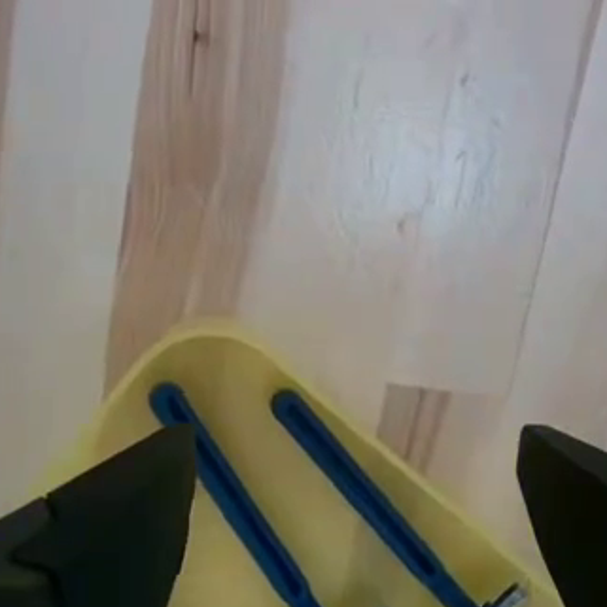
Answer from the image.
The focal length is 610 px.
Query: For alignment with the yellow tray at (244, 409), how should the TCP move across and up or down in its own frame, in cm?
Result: Left 2.9 cm, down 3.4 cm
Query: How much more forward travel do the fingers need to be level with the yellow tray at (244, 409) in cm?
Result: Approximately 8.2 cm
